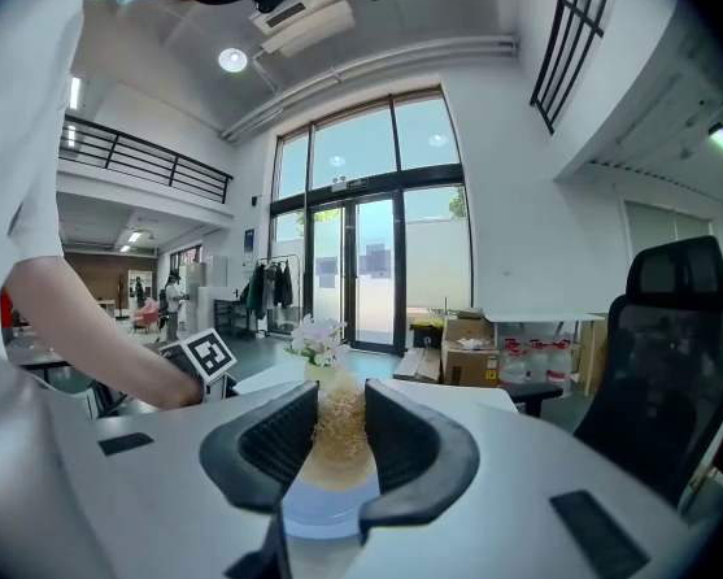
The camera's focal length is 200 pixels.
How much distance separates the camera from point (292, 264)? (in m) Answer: 3.095
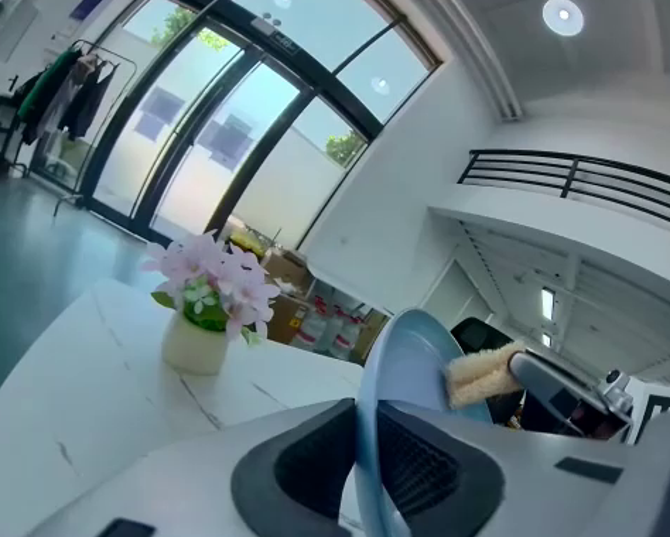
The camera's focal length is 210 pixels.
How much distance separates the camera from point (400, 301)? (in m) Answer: 3.245
